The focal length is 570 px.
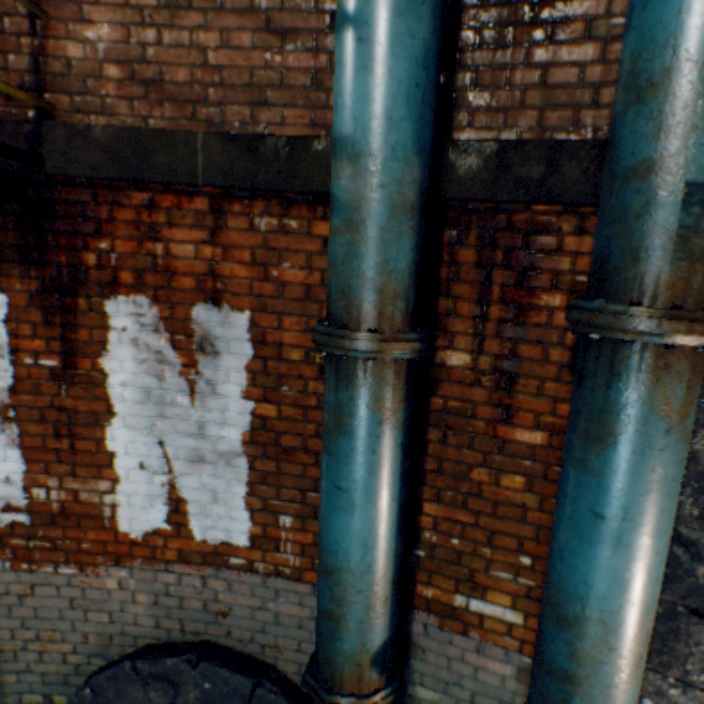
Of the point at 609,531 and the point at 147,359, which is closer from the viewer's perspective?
the point at 609,531

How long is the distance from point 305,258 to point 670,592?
2.62m

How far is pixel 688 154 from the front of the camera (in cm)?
196

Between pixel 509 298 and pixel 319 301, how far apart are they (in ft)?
3.67

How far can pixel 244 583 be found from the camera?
12.8 ft

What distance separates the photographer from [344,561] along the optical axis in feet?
9.54

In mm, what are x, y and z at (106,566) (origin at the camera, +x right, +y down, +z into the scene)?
(-1688, 1520, 4113)

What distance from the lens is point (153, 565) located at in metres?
4.04

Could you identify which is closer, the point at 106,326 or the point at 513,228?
the point at 513,228

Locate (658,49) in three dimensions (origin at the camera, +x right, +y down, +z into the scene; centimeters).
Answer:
(107, -104, 200)

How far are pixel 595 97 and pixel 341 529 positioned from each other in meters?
2.41

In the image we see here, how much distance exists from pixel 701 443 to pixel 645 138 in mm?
1287

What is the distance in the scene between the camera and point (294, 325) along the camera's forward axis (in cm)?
353

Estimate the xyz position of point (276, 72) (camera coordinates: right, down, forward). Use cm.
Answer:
(-38, -148, 338)

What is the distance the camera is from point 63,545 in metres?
4.13

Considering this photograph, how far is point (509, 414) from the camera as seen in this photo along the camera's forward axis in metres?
3.03

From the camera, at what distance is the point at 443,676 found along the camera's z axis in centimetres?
339

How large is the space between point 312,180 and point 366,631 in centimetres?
245

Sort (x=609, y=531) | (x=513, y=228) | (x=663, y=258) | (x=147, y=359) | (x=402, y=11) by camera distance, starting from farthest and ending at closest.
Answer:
1. (x=147, y=359)
2. (x=513, y=228)
3. (x=402, y=11)
4. (x=609, y=531)
5. (x=663, y=258)

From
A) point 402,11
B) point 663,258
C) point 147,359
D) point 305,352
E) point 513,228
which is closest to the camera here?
point 663,258

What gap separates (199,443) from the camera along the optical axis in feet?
12.6

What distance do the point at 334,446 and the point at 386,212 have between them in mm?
1145

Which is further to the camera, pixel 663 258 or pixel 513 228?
pixel 513 228
